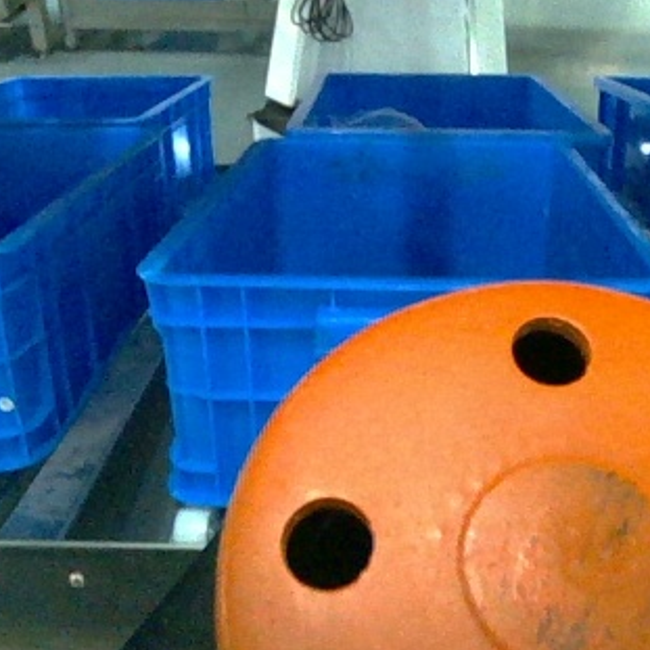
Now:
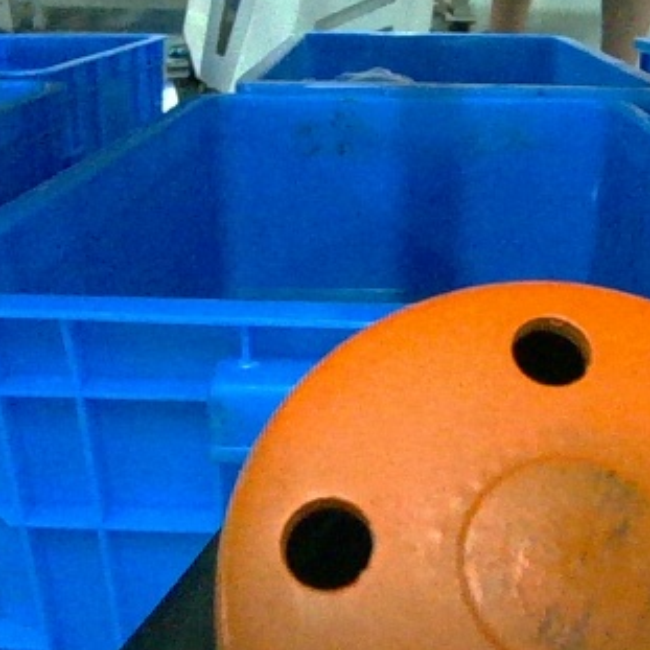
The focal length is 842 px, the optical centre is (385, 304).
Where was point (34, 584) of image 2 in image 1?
[213, 432]
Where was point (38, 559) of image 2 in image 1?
[215, 418]
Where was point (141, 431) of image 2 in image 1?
[276, 346]
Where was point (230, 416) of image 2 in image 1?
[326, 335]
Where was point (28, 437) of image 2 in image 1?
[216, 350]
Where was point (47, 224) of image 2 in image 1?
[198, 236]
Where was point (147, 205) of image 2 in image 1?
[238, 222]
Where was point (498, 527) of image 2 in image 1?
moved
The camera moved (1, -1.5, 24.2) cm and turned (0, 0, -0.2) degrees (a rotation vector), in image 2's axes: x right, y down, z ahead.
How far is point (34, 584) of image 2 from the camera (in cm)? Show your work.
Match in image 1: (213, 432)
Lens distortion: small
With the camera's turn undone = (213, 432) rotated by (0, 0, 0.2) degrees = (213, 431)
Shift in x = 213 - 34 = 179 px
Pixels from centre = 213 - 385 = -172 px
Depth = (focal length · move right - pixels from centre · move ahead) / shift = (842 · 1 - (-172) · 24.2) / 179 = (842 - (-4162.4)) / 179 = 5004.4 / 179 = 28.0 cm
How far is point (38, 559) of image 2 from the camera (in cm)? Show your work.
Match in image 1: (215, 418)
Lens distortion: small
With the camera's turn undone = (215, 418) rotated by (0, 0, 0.2) degrees = (215, 417)
Shift in x = 215 - 38 = 177 px
Pixels from centre = 215 - 385 = -170 px
Depth = (focal length · move right - pixels from centre · move ahead) / shift = (842 · 1 - (-170) · 24.2) / 177 = (842 - (-4114)) / 177 = 4956 / 177 = 28.0 cm
